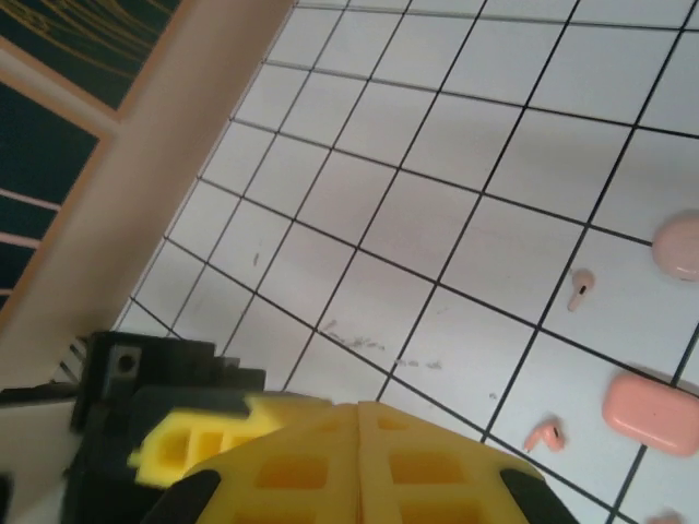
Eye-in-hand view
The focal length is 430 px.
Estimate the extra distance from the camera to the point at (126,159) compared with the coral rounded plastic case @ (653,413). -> 0.303 meters
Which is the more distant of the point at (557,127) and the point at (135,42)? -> The point at (135,42)
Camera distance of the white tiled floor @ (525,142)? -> 0.422 meters
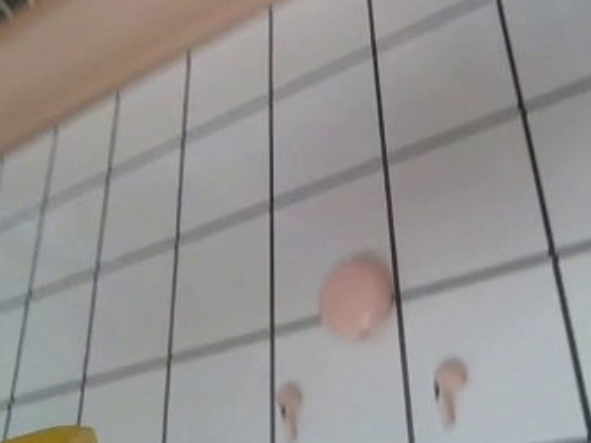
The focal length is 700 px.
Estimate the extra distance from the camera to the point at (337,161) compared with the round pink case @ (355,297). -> 0.069 meters
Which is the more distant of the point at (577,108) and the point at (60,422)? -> The point at (60,422)
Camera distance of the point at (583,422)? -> 0.339 meters
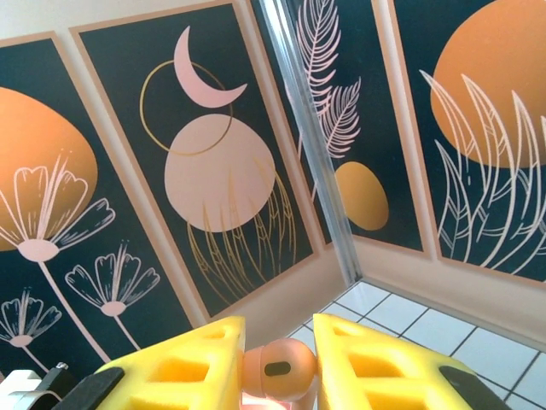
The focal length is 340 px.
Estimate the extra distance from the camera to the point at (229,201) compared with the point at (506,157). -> 0.254 meters
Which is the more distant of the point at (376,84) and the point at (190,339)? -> The point at (376,84)
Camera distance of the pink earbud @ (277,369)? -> 0.087 meters
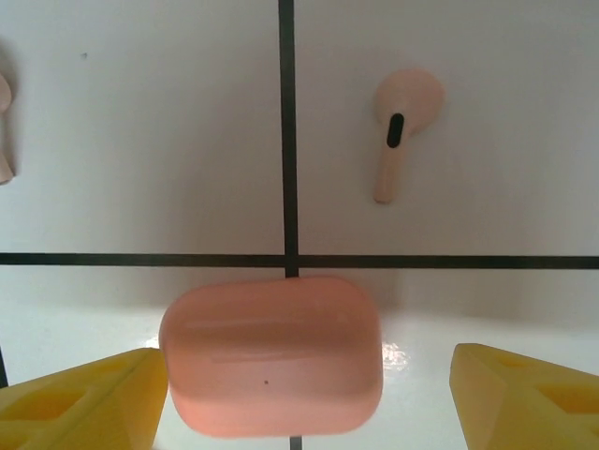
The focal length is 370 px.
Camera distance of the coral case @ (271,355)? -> 0.092 meters
